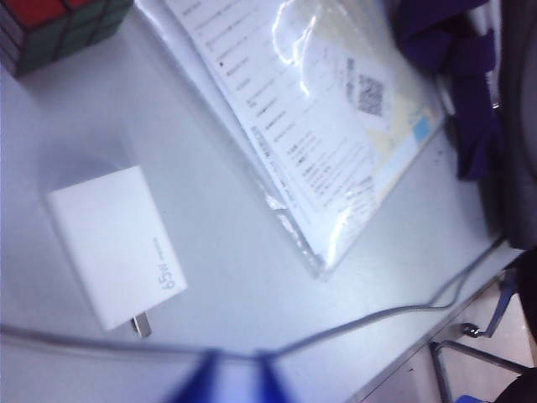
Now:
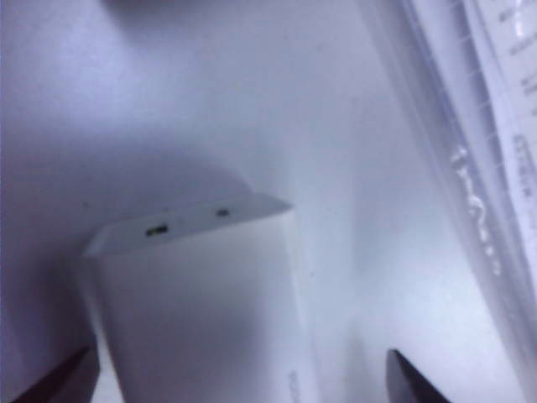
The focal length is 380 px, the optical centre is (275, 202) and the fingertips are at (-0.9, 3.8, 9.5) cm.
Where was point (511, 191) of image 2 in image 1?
[258, 154]
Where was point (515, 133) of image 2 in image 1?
[251, 126]
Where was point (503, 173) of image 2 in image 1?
[252, 145]
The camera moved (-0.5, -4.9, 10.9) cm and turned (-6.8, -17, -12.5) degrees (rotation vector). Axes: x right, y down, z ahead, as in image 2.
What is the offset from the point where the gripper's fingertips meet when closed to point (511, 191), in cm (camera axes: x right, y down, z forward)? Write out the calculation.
Same point in image 1: (258, 154)
Lens distortion: small
Without the rotation = (258, 154) rotated by (6.8, 17, 12.5) degrees = (390, 115)
Shift in x = 390 - 511 = -121 px
Pixels from centre = 390 - 275 = 115 px
Depth = (focal length * move right - pixels from centre * move ahead) / shift = (380 * (-0.5) - 115 * 10.9) / (-121) = (-190 - 1253.5) / (-121) = -1443.5 / (-121) = 11.9 cm
Right of the camera = (x - centre x) * depth / focal length = (511 - 275) * 11.9 / 380 = 7.4 cm
Down from the camera = (y - centre y) * depth / focal length = (191 - 202) * 11.9 / 380 = -0.3 cm
Offset = (right, down, depth) - fingertips = (7.4, -0.3, 11.9) - (-0.9, 3.8, 9.5) = (8.3, -4.1, 2.4) cm
Would closing now pinch that exact spot? no
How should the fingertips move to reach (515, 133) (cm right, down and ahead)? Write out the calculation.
Same point in image 1: (251, 126)
Lens distortion: small
Without the rotation = (251, 126) rotated by (6.8, 17, 12.5) degrees = (389, 84)
Shift in x = 389 - 515 = -126 px
Pixels from centre = 389 - 275 = 114 px
Depth = (focal length * move right - pixels from centre * move ahead) / shift = (380 * (-0.5) - 114 * 10.9) / (-126) = (-190 - 1242.6) / (-126) = -1432.6 / (-126) = 11.4 cm
Right of the camera = (x - centre x) * depth / focal length = (515 - 275) * 11.4 / 380 = 7.2 cm
Down from the camera = (y - centre y) * depth / focal length = (133 - 202) * 11.4 / 380 = -2.1 cm
Offset = (right, down, depth) - fingertips = (7.2, -2.1, 11.4) - (-0.9, 3.8, 9.5) = (8.1, -5.9, 1.9) cm
Would closing now pinch that exact spot? no
